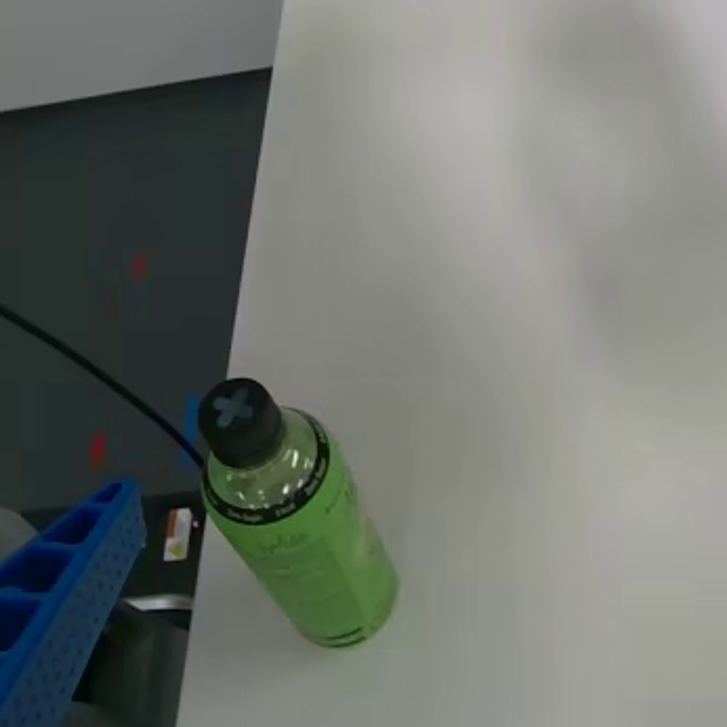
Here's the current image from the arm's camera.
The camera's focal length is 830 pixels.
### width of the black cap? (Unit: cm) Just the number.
2.9

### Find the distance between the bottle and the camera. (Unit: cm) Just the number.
34.1

